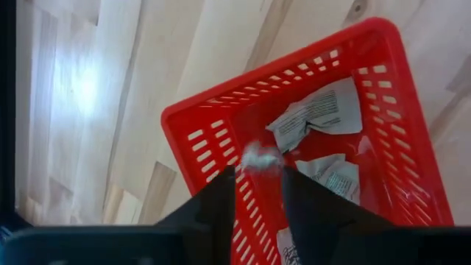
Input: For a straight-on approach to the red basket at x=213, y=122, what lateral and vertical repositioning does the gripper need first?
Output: left 2.6cm and up 0.8cm
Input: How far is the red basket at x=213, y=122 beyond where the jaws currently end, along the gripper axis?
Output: 5.8cm
